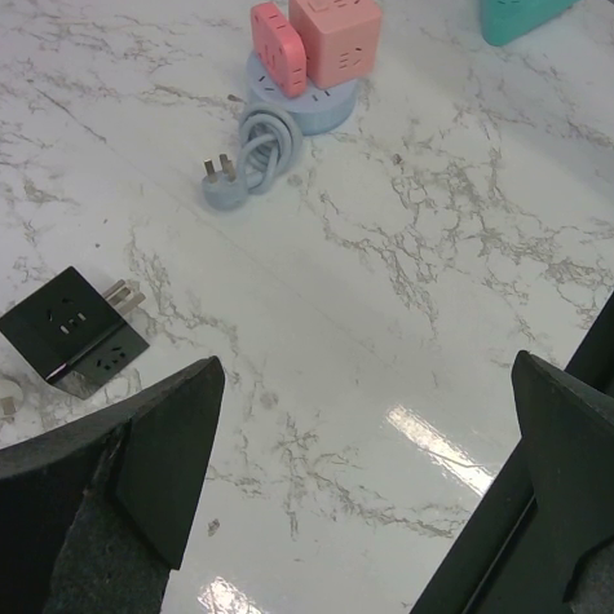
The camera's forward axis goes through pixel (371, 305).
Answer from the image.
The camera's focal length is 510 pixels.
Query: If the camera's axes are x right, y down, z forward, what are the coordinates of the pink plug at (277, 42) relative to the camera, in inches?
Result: (-2.9, -8.2, 15.6)
